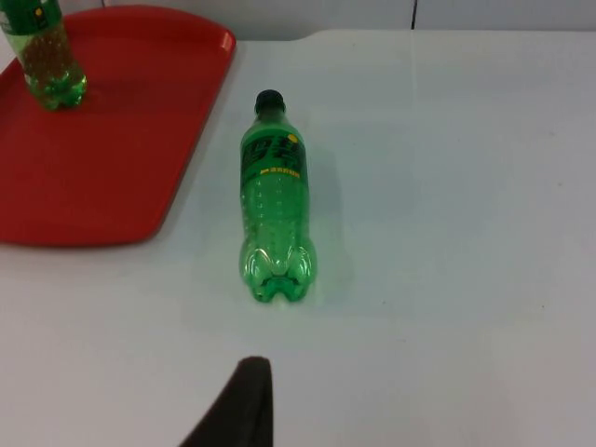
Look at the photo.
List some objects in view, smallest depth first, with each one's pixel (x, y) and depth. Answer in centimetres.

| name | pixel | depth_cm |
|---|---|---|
| green plastic bottle | [277, 255] | 44.0 |
| green plastic bottle | [34, 30] | 56.0 |
| red tray | [109, 169] | 56.8 |

